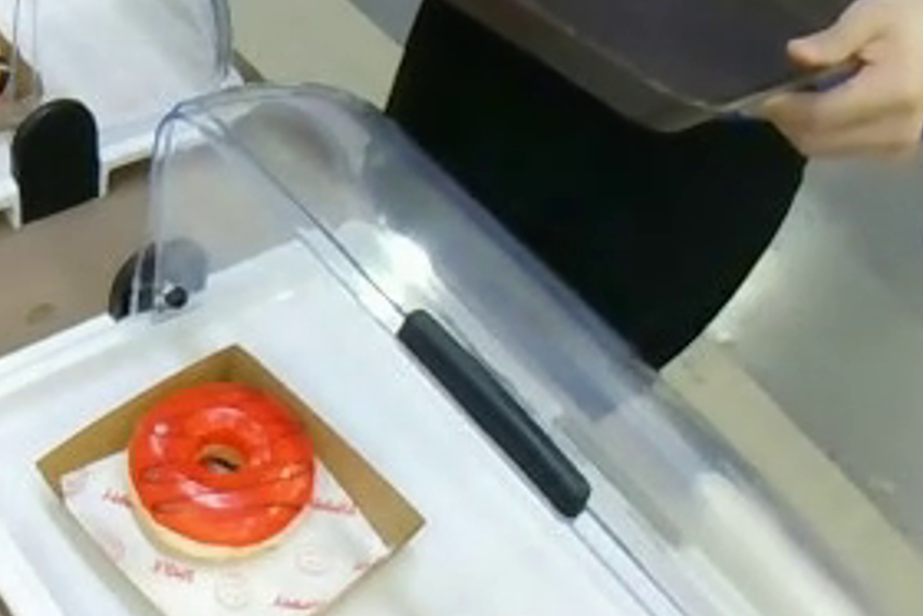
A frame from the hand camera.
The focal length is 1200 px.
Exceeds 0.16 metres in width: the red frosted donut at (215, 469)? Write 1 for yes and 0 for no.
0
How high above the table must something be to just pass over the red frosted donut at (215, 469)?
The top of the red frosted donut at (215, 469) is 0.047 metres above the table.
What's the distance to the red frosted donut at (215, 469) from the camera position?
The red frosted donut at (215, 469) is at a depth of 0.567 metres.
